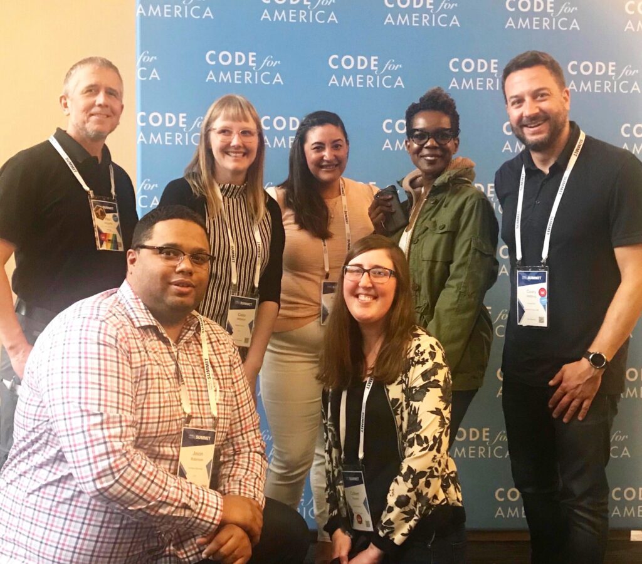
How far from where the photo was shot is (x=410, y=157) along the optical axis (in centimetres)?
274

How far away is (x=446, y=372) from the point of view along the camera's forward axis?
1953 millimetres

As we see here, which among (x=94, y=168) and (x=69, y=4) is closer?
(x=94, y=168)

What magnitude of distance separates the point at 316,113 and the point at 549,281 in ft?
4.09

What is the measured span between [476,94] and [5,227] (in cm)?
216

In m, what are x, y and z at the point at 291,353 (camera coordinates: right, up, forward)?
(-0.13, -0.32, 2.66)

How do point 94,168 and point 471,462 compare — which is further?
point 471,462

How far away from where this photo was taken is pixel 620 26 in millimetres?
2906

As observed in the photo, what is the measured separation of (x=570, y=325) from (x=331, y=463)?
107cm

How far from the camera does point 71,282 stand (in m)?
2.36

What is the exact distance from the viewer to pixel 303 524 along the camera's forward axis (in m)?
2.12

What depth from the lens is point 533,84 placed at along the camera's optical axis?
7.82ft

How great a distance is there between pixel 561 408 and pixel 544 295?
439 mm

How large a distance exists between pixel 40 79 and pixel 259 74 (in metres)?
1.16

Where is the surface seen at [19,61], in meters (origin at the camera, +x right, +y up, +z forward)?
(-1.53, 1.12, 3.05)

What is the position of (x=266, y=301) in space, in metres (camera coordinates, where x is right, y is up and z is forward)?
(-0.23, -0.08, 2.51)

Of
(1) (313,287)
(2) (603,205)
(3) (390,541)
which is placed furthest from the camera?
(1) (313,287)

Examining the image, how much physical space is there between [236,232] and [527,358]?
1282 millimetres

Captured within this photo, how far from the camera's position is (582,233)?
2.27 meters

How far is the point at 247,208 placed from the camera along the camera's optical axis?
2.48 metres

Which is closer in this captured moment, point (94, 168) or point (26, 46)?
point (94, 168)

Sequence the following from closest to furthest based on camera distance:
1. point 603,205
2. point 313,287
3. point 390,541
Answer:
1. point 390,541
2. point 603,205
3. point 313,287

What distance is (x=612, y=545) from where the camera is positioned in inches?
118
